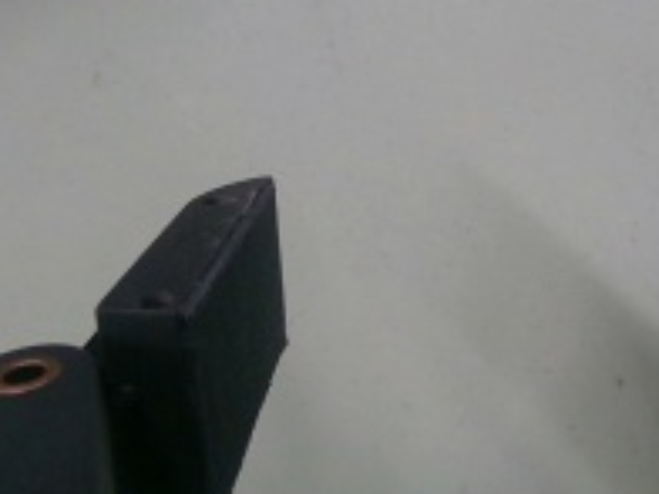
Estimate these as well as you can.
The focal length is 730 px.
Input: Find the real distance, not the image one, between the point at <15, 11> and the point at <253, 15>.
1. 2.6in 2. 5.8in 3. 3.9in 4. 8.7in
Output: 3. 3.9in
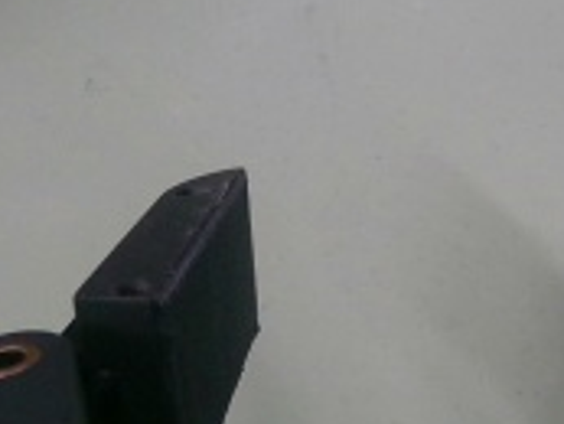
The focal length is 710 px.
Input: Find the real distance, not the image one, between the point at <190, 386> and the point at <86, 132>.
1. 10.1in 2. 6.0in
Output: 2. 6.0in
